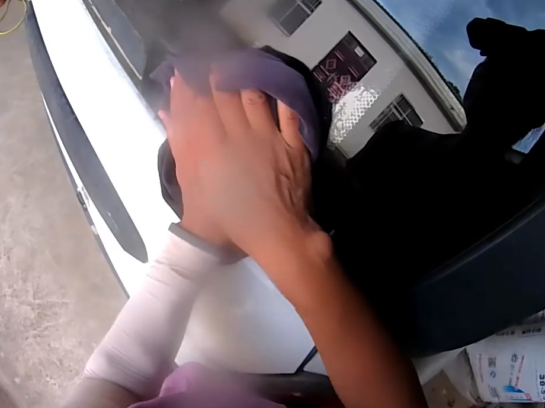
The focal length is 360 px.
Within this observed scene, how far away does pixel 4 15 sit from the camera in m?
1.540

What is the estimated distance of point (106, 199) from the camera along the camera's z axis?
1.510ft

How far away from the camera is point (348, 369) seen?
11.42 inches

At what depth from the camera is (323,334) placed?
0.940 ft

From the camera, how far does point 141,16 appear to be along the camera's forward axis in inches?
26.21

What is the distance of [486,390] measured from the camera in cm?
137.9

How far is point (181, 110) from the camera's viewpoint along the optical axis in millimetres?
319

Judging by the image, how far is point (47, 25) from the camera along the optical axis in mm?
490

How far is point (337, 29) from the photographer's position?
0.793m
